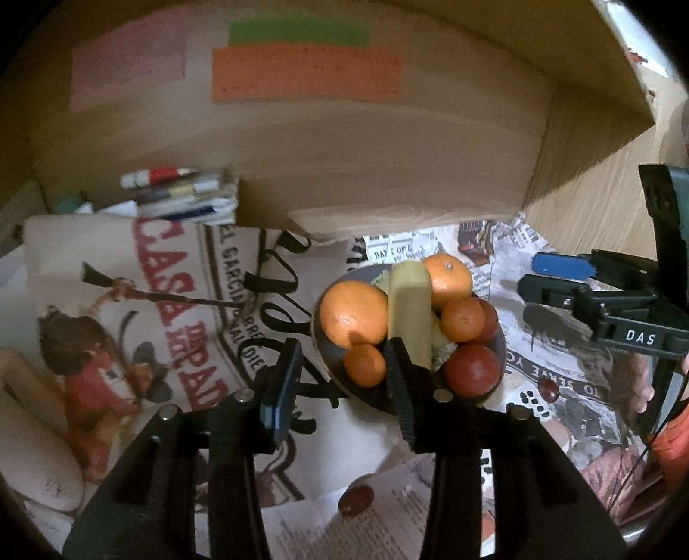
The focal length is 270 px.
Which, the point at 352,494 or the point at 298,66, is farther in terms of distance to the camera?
the point at 298,66

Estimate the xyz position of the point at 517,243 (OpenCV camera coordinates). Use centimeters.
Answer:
(33.8, -6.7, 43.6)

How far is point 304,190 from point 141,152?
0.645 ft

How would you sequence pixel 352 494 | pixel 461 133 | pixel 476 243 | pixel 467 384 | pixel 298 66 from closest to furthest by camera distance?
pixel 352 494, pixel 467 384, pixel 298 66, pixel 461 133, pixel 476 243

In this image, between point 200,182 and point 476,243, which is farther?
point 476,243

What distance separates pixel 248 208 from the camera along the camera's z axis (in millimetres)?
283

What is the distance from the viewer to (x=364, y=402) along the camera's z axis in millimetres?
175

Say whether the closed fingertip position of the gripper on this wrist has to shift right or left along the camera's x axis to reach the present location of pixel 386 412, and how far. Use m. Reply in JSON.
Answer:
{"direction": "right", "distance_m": 0.030}

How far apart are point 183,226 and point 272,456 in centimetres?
17.4

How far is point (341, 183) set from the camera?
1.000 feet

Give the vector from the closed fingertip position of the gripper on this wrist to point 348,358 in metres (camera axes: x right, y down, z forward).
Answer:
(0.003, 0.025, 0.059)

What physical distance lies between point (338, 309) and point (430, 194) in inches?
9.61

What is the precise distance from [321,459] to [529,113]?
54.2cm

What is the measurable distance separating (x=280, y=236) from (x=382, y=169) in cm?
16.3

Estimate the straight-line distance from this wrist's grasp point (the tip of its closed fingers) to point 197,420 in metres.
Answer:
0.080

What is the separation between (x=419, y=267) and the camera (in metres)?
0.209

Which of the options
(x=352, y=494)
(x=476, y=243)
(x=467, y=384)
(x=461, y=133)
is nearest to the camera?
(x=352, y=494)

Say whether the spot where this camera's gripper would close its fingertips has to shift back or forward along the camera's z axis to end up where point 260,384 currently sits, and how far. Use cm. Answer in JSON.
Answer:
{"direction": "back", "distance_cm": 4.5}

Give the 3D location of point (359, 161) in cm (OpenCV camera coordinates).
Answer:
(1.8, -13.8, 29.3)

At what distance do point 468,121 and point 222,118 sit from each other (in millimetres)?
312

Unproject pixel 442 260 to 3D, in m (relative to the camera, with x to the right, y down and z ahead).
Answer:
(0.101, -0.017, 0.258)

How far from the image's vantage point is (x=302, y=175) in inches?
11.12

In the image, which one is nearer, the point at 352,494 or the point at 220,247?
the point at 352,494

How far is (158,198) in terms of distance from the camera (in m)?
0.179

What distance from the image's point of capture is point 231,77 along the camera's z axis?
185 millimetres

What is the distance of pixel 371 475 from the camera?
0.150m

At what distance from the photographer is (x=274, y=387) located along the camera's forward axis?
8.3 centimetres
